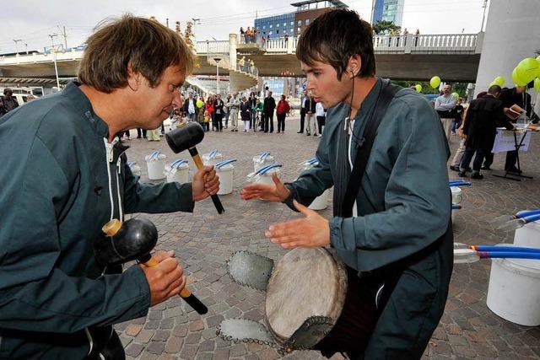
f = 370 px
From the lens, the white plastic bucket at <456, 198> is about 3.014 m away.
